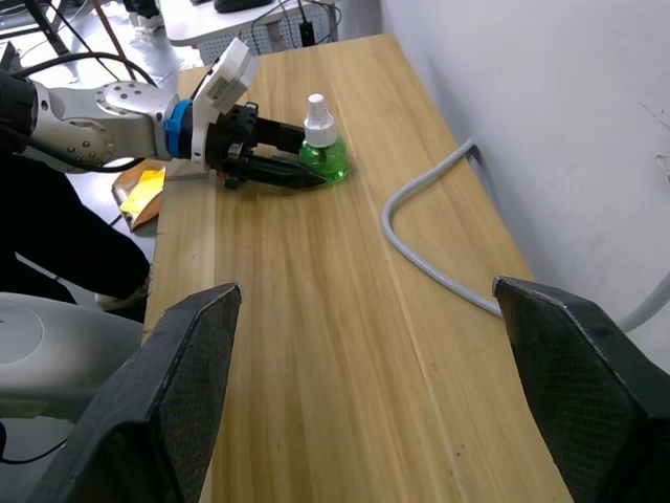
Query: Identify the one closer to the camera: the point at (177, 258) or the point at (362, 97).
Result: Going with the point at (177, 258).
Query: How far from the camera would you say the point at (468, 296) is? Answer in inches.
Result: Depth: 11.6 inches.
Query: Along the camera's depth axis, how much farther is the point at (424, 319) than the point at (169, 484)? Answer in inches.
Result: 9.0 inches, approximately.
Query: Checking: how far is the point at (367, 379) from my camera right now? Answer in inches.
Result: I'd estimate 10.6 inches.
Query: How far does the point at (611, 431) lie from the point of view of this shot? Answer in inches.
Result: Somewhere near 2.5 inches.
